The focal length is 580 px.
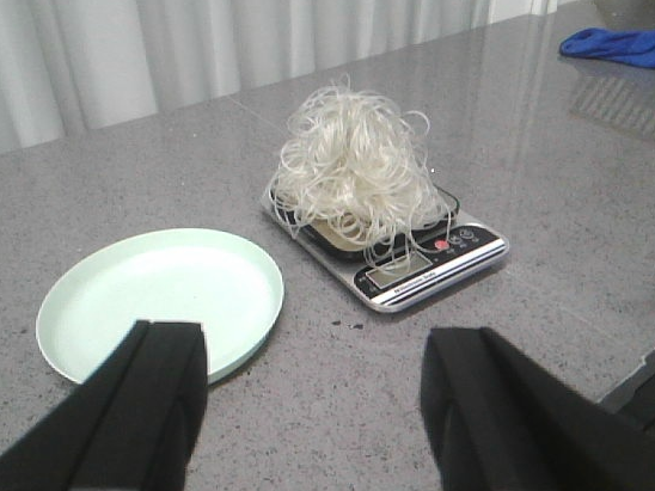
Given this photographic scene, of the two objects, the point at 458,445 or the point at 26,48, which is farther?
the point at 26,48

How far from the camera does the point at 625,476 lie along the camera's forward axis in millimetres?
69

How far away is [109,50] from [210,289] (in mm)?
411

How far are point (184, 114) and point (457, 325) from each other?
1.650 feet

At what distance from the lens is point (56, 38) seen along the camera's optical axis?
0.71 meters

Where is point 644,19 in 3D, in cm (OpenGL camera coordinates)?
(60.7, 43.3, -112.7)

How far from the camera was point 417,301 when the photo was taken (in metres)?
0.46

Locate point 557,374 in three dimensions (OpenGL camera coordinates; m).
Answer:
(0.159, -0.089, -0.412)

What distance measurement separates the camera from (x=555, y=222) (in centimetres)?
56.3

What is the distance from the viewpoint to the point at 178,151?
0.70m

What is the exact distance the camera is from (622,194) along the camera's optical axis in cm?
60.2

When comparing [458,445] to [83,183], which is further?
[83,183]

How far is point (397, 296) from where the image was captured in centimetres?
45.0

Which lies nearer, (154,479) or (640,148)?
(154,479)

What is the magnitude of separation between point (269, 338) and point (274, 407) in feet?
0.21

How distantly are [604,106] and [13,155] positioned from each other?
75.1cm

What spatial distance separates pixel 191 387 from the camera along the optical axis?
0.10 meters

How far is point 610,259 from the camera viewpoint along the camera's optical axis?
515 millimetres

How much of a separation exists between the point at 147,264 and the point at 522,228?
34.5cm

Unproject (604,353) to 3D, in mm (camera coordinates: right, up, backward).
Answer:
(198, -77, -428)

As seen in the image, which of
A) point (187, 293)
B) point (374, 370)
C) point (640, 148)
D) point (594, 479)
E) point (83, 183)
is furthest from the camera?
point (640, 148)

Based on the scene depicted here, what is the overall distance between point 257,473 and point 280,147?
43.4 centimetres

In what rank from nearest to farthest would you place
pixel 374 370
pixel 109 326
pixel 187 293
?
1. pixel 374 370
2. pixel 109 326
3. pixel 187 293
